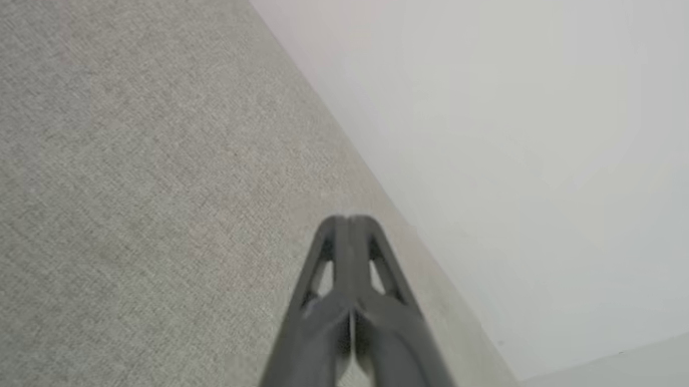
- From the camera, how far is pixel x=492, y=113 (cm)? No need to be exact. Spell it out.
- Sixty centimetres.
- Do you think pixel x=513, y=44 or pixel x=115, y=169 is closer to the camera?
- Pixel x=115, y=169.
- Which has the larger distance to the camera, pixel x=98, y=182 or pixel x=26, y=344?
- Pixel x=98, y=182.
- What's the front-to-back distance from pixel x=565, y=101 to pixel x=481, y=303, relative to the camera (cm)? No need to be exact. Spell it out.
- Twenty-one centimetres.
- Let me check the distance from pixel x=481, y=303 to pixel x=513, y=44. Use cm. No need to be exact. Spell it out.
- Forty-two centimetres.
